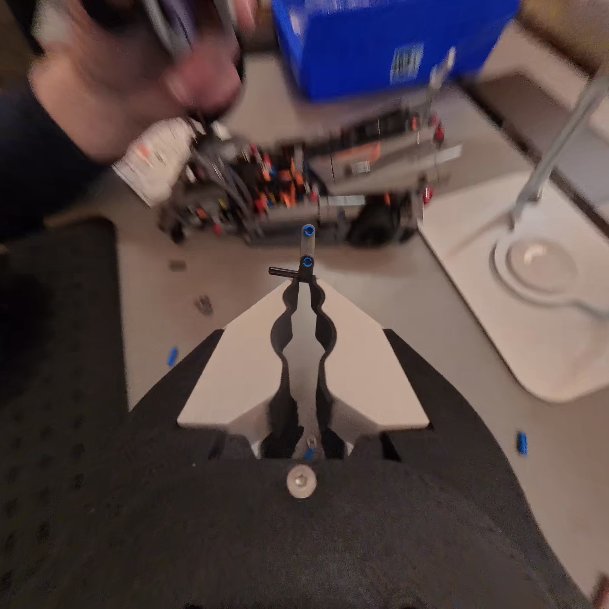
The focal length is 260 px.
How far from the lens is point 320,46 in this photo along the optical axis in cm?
30.8

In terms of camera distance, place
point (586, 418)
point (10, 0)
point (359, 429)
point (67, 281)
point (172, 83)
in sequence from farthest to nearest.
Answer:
point (10, 0)
point (67, 281)
point (586, 418)
point (172, 83)
point (359, 429)

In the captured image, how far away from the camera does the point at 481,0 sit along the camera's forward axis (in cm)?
30.2

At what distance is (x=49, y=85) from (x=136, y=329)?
0.709 feet

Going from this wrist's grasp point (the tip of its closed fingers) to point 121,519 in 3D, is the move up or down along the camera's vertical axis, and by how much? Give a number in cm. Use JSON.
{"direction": "down", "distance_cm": 5.2}

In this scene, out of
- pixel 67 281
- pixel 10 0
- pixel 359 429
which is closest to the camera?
pixel 359 429

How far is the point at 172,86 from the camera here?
6.61 inches

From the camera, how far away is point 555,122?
341 millimetres

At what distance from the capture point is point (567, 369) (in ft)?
0.719

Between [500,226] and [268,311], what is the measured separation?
0.300m

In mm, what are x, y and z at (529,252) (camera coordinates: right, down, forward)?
(224, -52, 255)

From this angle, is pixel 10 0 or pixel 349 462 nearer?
pixel 349 462

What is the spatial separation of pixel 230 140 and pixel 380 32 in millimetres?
231

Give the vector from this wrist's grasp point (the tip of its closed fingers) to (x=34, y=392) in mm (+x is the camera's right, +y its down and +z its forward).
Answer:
(-222, 87, 57)

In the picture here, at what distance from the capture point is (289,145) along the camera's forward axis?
277 millimetres

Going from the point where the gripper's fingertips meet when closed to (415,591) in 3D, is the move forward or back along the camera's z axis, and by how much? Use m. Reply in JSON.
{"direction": "back", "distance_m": 0.115}

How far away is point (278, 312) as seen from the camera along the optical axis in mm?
103

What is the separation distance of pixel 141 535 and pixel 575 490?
11.43 inches

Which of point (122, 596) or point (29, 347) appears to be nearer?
point (122, 596)

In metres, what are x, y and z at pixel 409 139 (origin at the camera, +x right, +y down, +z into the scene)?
(0.085, -0.134, 0.207)

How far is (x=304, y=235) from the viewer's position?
13.6cm

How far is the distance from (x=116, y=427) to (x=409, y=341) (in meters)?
0.259

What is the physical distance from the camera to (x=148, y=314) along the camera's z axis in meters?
0.257

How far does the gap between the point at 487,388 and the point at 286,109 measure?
1.402 feet

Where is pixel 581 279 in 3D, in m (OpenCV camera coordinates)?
(0.268, -0.024, 0.247)

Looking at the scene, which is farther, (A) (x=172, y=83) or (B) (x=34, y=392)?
(B) (x=34, y=392)

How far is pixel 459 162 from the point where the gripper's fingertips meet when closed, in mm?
303
